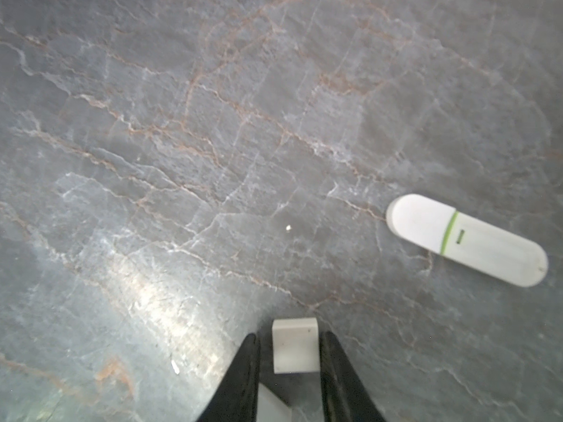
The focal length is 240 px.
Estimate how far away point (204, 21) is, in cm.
10.4
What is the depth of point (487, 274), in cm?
9.2
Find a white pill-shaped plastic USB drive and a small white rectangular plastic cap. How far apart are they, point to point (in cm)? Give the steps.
White pill-shaped plastic USB drive: at (422, 220), depth ≈ 9.0 cm
Small white rectangular plastic cap: at (295, 332), depth ≈ 9.4 cm
Offset across the image ≈ 6.4 cm
Depth offset = 9.4 - 9.0 = 0.4 cm
Total distance = √(offset across the image² + depth offset²) = √(6.4² + 0.4²) = 6.4 cm
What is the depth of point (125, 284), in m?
0.10
